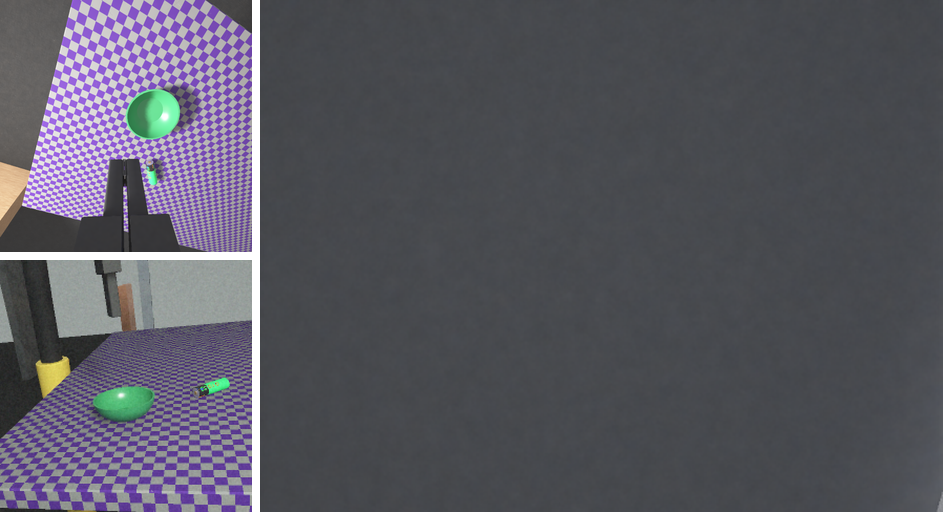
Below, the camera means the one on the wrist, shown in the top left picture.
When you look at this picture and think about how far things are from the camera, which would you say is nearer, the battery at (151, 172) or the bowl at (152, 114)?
The bowl
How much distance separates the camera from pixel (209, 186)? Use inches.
About 16.1 in
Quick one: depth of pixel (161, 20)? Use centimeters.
About 23.0 cm
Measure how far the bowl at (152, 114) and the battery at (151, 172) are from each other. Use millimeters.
About 150 mm
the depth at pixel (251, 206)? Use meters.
About 0.455 m
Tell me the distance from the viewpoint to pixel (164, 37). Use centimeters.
About 24.0 cm
